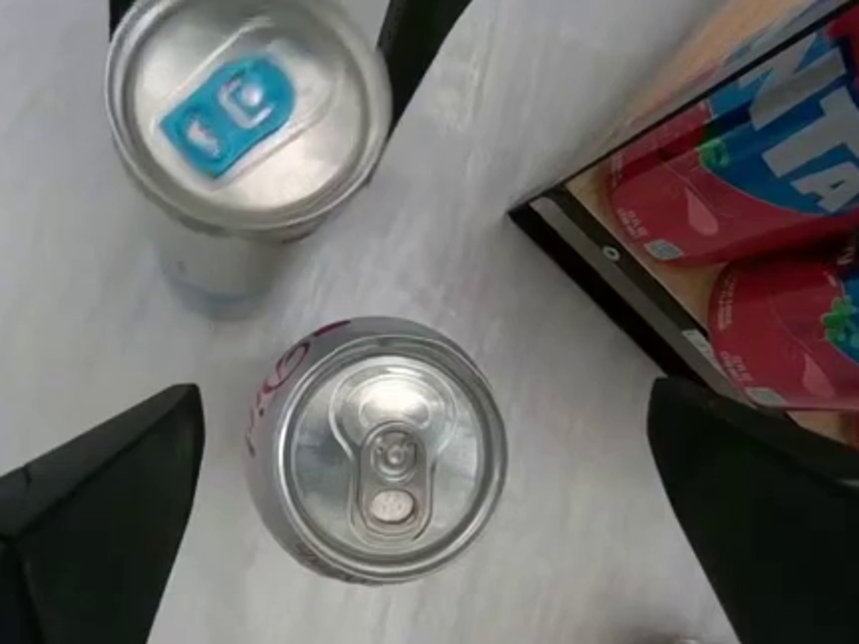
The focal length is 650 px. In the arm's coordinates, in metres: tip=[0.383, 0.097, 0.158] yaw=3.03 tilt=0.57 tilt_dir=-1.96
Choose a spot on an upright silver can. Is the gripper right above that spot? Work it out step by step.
Upright silver can: at (377, 445)
Spot straight below the gripper: (381, 427)
Gap right in the picture ≈ -0.001 m
Gap up in the picture ≈ -0.004 m
Picture right, in the arm's axes = (cos(yaw), sin(yaw)) = (cos(3.03), sin(3.03)) = (-0.994, 0.111)
Picture up, in the arm's axes = (-sin(yaw), cos(yaw)) = (-0.111, -0.994)
Move = gap right × picture right + gap up × picture up = -0.001 × (-0.994, 0.111) + (-0.004) × (-0.111, -0.994) = (0.001, 0.004) m
New position = tip + move = (0.383, 0.097) + (0.001, 0.004) = (0.384, 0.101) m
Distance to move = √(0.001² + 0.004²) = 0.004 m
Lined up (within 0.02 m)? 0.004 < 0.02, so yes
